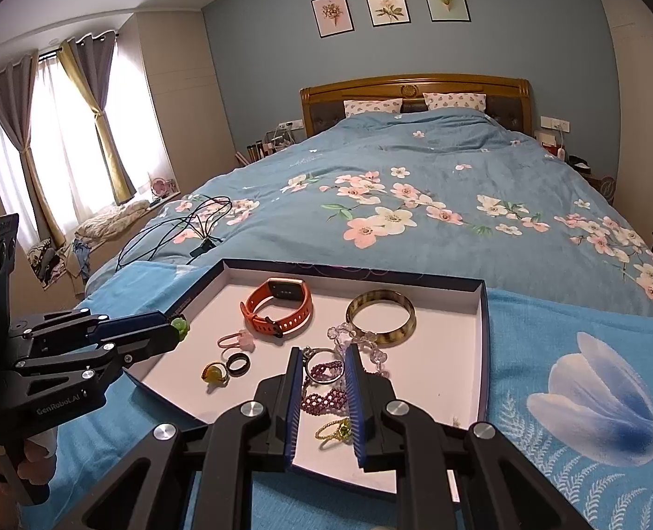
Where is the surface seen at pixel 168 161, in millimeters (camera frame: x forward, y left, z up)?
(2106, 1369, 928)

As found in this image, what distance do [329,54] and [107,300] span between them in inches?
92.26

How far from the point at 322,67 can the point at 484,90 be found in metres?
1.28

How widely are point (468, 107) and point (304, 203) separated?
1564 mm

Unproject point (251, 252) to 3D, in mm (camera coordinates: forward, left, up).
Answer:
(537, 145, 26)

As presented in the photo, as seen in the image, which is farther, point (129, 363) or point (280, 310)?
point (280, 310)

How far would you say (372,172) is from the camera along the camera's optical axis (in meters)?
0.79

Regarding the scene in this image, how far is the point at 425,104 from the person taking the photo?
5.541ft

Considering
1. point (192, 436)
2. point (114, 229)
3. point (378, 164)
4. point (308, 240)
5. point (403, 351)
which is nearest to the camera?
point (192, 436)

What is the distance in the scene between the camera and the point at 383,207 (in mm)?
581

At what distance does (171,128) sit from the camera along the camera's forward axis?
2041 mm

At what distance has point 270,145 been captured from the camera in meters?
2.38

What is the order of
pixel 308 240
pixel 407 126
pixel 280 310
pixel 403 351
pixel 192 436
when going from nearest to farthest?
1. pixel 192 436
2. pixel 403 351
3. pixel 280 310
4. pixel 308 240
5. pixel 407 126

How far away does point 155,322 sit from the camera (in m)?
0.17

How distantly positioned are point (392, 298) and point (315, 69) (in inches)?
94.57

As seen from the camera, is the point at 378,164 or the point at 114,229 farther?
the point at 114,229

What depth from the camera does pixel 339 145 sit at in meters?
1.45

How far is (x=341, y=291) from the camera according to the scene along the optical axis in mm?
286

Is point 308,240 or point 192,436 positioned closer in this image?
point 192,436

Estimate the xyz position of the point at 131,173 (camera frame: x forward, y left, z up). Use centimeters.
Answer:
(204.2, 174.7, 86.5)

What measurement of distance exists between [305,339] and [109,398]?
0.22 meters

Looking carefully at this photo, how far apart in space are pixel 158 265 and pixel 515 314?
0.52 meters

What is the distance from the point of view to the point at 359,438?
0.07 meters
